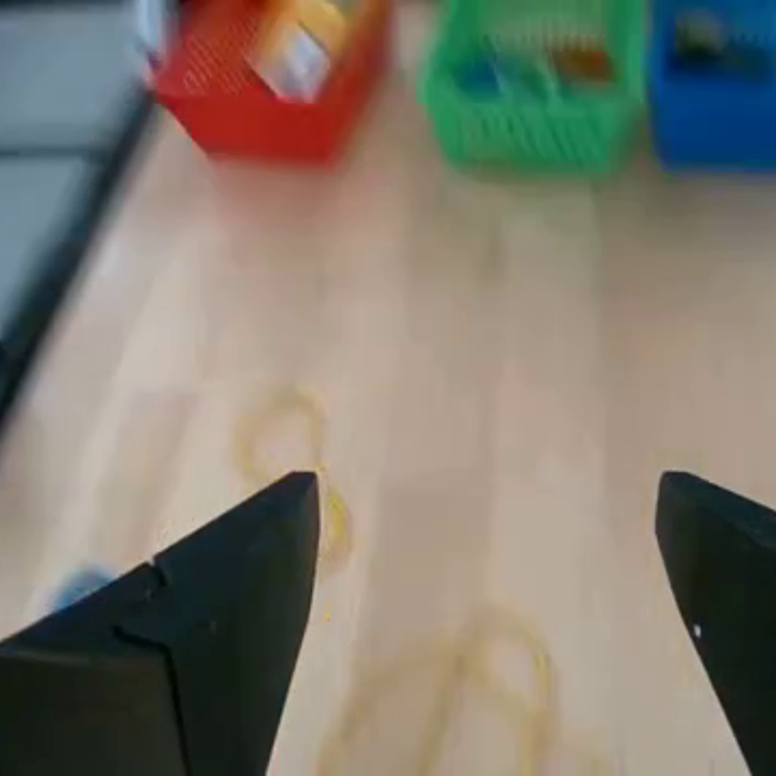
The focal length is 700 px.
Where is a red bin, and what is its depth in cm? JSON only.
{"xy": [240, 119], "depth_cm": 40.6}
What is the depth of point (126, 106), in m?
0.479
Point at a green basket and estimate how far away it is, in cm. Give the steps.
Location: (565, 132)
Edge pixels: (421, 87), (643, 87)
Apparent span = 643 − 421 = 222 px
True span ≈ 11.2 cm
Distance = focal length × true span / apparent span = 700 × 11.2 / 222 = 35.3 cm
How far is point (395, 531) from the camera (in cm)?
28.5
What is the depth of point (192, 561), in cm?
7.4
